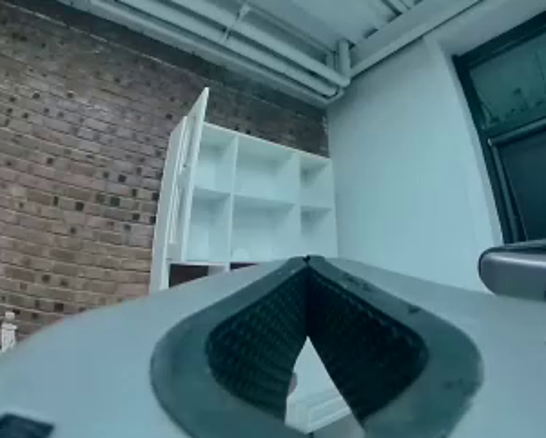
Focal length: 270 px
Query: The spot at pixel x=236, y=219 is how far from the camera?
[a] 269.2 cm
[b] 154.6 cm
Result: [b]
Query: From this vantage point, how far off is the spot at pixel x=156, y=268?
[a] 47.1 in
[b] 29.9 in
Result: [a]
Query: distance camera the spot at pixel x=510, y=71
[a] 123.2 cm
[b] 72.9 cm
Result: [a]
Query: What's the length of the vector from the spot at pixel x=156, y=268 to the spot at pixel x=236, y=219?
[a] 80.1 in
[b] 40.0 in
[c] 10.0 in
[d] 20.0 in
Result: [d]
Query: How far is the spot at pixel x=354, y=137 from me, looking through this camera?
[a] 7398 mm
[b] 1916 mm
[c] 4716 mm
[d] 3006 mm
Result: [b]
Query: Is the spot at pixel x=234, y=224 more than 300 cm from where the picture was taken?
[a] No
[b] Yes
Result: [a]
